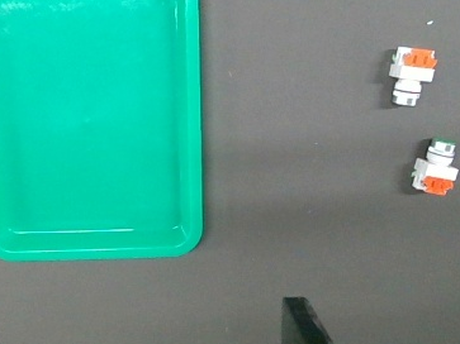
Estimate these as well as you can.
[request] To center the green tray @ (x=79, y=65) on the gripper's axis, what sideways and vertical motion is required?
[reply] That's 0.095 m to the left and 0.119 m up.
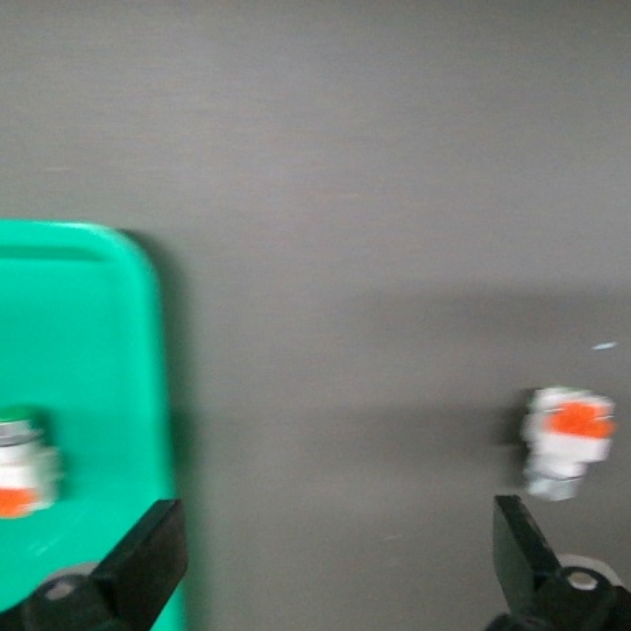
[request] To center the green tray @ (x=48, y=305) on the gripper's axis, what sideways and vertical motion is required?
[reply] That's 0.187 m to the left and 0.065 m up.
